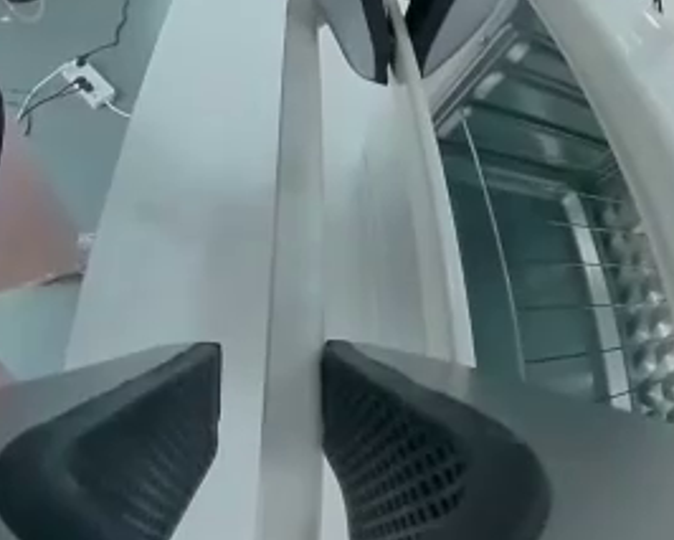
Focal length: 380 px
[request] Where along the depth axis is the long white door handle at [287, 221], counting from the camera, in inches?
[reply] 5 in
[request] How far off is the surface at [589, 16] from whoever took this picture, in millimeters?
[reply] 133 mm
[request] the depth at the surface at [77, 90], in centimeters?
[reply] 98 cm
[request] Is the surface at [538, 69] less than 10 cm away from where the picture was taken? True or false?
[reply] false
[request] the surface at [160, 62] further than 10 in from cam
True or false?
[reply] true
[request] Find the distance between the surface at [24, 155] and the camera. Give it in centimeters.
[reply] 33 cm
